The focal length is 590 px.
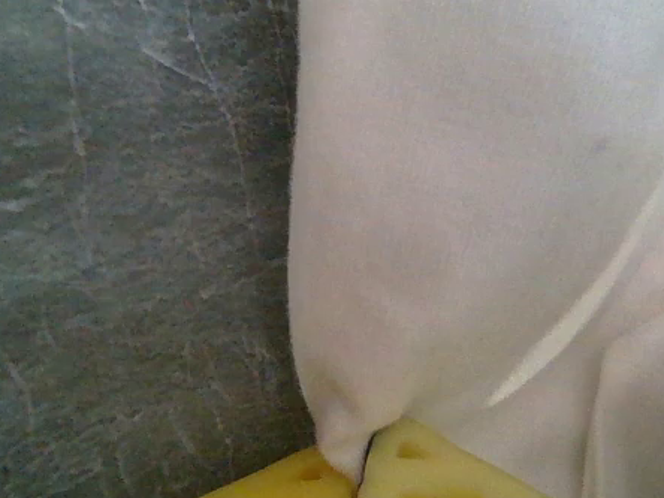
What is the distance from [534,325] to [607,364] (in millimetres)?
34

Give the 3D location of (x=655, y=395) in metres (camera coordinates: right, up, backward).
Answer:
(0.077, -0.035, -0.137)

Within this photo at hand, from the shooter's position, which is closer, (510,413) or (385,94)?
(385,94)

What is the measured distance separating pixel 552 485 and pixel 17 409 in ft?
0.349

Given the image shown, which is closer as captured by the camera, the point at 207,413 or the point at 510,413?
the point at 207,413

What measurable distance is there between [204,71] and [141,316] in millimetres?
32

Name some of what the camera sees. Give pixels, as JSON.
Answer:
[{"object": "white t-shirt", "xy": [504, 150]}]

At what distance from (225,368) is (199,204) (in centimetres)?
2.3

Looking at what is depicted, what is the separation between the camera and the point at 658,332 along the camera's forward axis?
13.6 cm

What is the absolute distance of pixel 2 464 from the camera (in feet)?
0.219

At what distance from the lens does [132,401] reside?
0.246 feet

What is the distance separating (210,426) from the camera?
0.082 metres

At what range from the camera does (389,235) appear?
81 mm

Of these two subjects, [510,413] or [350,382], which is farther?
[510,413]

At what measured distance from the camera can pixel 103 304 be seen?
0.232 feet

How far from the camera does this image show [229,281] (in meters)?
0.081

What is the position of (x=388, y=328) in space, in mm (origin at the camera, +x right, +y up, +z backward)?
(8, -11, -83)

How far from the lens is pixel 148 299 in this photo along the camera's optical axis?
0.074 meters
